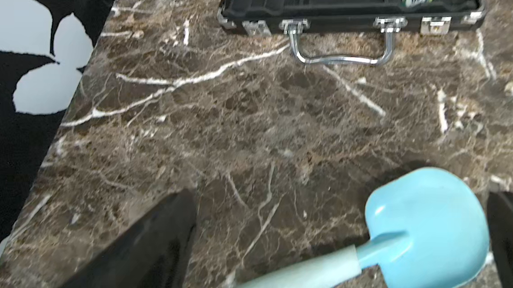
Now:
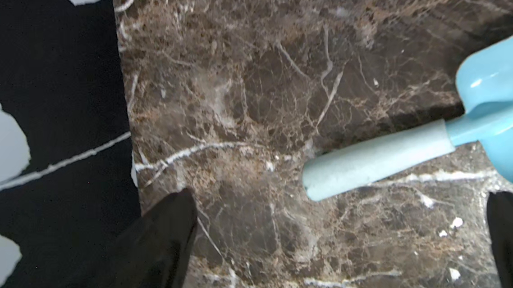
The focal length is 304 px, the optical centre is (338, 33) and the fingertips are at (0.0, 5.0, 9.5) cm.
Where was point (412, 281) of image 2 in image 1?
out of view
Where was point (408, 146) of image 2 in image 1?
[326, 266]
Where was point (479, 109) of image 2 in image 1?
[380, 237]
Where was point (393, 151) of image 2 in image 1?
[313, 271]
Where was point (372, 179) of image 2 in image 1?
out of view
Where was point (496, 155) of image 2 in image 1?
[391, 279]
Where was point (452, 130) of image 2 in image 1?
[361, 253]
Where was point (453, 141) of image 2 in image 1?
[361, 263]
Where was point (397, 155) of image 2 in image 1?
[316, 275]
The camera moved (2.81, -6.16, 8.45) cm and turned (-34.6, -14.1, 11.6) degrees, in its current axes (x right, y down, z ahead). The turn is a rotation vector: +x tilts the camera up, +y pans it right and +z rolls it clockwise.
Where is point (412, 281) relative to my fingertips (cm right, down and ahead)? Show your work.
Match in image 1: out of view, so can't triangulate
Depth by eye ≈ 19.9 cm
Right of the camera ≈ 4.9 cm
Down from the camera ≈ 15.3 cm
From the fingertips = (right, down, depth) − fingertips = (4.9, 15.3, 19.9) − (0.0, 5.0, 9.5) = (4.9, 10.3, 10.4) cm
Would the fingertips close on that exact spot? no
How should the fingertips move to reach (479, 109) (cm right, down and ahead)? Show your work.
Match in image 1: (380, 237)
Lens distortion: small, but non-square pixels can throw off triangulation
Depth by eye ≈ 17.1 cm
Right of the camera ≈ 8.0 cm
Down from the camera ≈ 4.0 cm
From the fingertips = (right, down, depth) − fingertips = (8.0, 4.0, 17.1) − (0.0, 5.0, 9.5) = (8.0, -1.0, 7.6) cm
Would the fingertips close on that exact spot? no
